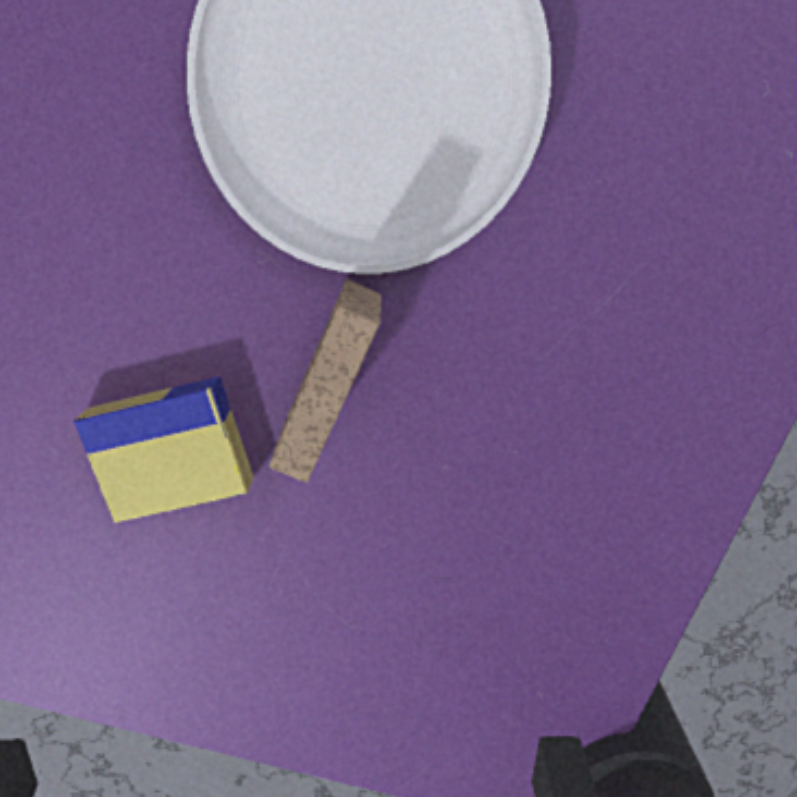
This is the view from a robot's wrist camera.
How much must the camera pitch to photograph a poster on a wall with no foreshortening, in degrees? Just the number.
72
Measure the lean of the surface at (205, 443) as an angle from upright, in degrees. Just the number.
90
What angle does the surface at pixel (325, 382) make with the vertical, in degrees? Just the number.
90
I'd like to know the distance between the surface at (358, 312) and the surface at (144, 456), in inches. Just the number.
5.5
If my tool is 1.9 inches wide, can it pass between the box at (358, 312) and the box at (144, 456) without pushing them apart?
nope
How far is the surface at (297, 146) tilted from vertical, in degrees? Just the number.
90
